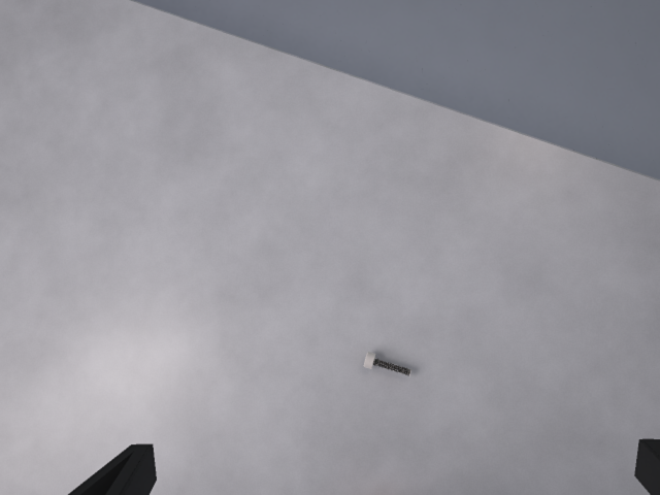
The additional distance from the camera to the spot at pixel (x=629, y=163), beyond the bolt near (x=384, y=364), is 83 centimeters.
The range from the camera to the spot at pixel (x=307, y=93) is 42 centimeters.
The distance from the camera to the spot at pixel (x=496, y=269) is 38 centimeters.
The spot at pixel (x=307, y=93) lies at a distance from the bolt near (x=384, y=364) of about 22 centimeters.
From where the picture was taken, the spot at pixel (x=540, y=336) is about 36 centimeters away.
The distance between the lens and the spot at pixel (x=332, y=390) is 38 centimeters.
The distance between the camera and the spot at pixel (x=375, y=212) comes out to 39 centimeters.
